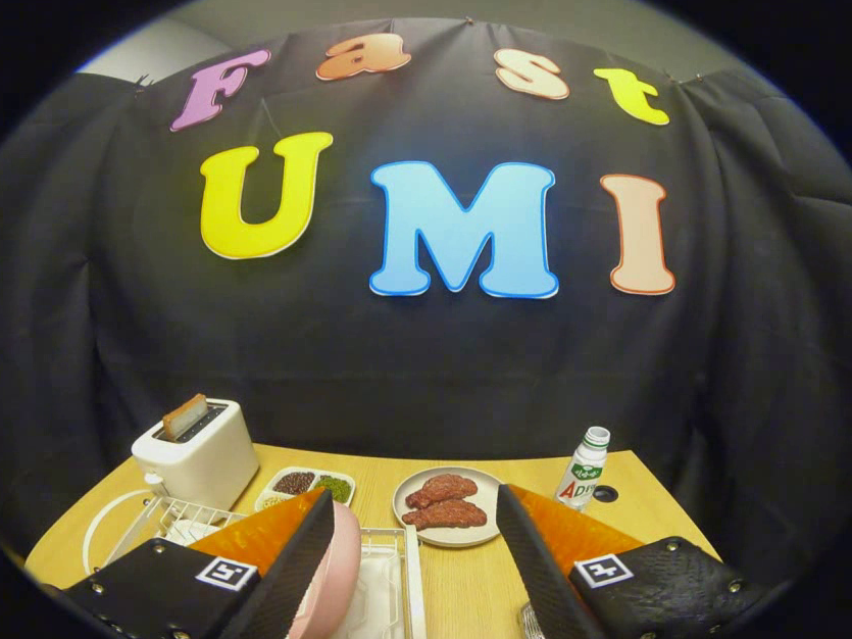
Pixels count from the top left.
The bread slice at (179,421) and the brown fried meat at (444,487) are 18.3 inches apart.
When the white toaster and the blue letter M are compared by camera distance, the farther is the blue letter M.
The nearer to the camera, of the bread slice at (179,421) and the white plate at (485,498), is the bread slice.
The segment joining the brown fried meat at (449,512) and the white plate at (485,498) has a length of 3.3 inches.
